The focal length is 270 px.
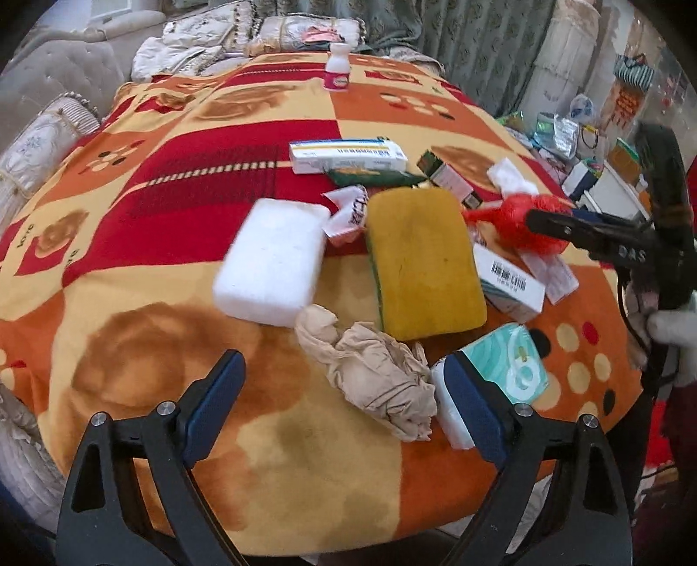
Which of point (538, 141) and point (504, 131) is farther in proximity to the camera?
point (538, 141)

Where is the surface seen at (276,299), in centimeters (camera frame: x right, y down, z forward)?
(-3.7, 0.8, 14.1)

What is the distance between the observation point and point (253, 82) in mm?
457

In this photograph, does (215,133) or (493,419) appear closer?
(493,419)

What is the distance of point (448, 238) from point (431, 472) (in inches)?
5.73

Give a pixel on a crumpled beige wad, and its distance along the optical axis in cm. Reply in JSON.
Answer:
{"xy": [379, 383], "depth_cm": 12.5}

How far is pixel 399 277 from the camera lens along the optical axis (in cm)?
15.4

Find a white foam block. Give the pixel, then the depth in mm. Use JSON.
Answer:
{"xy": [272, 261], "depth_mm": 155}

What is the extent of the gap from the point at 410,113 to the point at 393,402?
1.550 ft

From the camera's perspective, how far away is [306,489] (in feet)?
0.374

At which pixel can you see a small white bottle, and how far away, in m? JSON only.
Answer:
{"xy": [336, 70], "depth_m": 0.402}

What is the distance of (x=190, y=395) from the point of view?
74 mm

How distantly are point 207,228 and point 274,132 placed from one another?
0.620 ft

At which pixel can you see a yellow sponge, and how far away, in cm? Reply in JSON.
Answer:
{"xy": [427, 266], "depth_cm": 15.6}

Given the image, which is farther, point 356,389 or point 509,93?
point 509,93

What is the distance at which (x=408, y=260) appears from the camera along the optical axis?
157 millimetres

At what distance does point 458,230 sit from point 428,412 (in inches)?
4.50

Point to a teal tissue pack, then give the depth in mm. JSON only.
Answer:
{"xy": [510, 362], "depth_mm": 140}

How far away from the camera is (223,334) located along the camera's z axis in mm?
158

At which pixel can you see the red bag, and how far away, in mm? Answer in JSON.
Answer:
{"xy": [514, 218], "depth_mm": 194}

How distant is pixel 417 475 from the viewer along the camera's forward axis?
0.124 meters

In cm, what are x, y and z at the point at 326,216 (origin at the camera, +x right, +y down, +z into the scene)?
(-1.3, -4.8, 18.3)

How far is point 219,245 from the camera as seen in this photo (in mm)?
196
